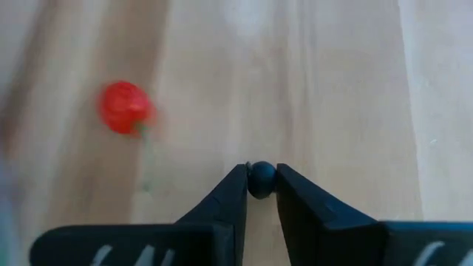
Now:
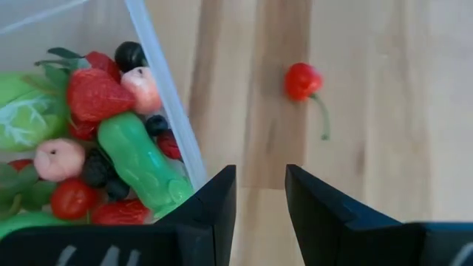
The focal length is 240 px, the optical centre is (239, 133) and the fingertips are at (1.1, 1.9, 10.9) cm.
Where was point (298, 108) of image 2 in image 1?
[131, 147]
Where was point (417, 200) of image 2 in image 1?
out of view
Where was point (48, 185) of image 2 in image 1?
out of view
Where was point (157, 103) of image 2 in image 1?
out of view
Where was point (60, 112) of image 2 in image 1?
out of view
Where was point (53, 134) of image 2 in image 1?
out of view
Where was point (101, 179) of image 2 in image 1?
out of view
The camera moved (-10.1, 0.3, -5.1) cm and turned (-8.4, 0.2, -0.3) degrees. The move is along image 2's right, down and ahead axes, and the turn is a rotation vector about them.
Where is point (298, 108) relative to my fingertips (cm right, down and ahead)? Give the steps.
Match in image 1: (131, 147)
Lens distortion: small
Corrected for the turn = (131, 147) rotated by (8.4, -0.2, 0.3) degrees = (130, 111)
Shift in x = 130 - 298 = -168 px
Pixels from centre = 130 - 239 = -109 px
Depth = (focal length * move right - pixels from centre * move ahead) / shift = (240 * (-10.1) - (-109) * (-5.1)) / (-168) = (-2424 - 555.9) / (-168) = -2979.9 / (-168) = 17.7 cm
Right of the camera = (x - centre x) * depth / focal length = (298 - 239) * 17.7 / 240 = 4.4 cm
Down from the camera = (y - centre y) * depth / focal length = (108 - 133) * 17.7 / 240 = -1.8 cm
Offset = (right, down, depth) - fingertips = (4.4, -1.8, 17.7) - (1.1, 1.9, 10.9) = (3.3, -3.7, 6.8) cm
Between the fingers? no
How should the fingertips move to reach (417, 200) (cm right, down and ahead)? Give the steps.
Match in image 1: out of view, so can't triangulate
Depth by eye ~ 16.3 cm
Right of the camera ~ 12.3 cm
Down from the camera ~ 4.6 cm
Offset = (right, down, depth) - fingertips = (12.3, 4.6, 16.3) - (1.1, 1.9, 10.9) = (11.2, 2.7, 5.4) cm
Between the fingers? no
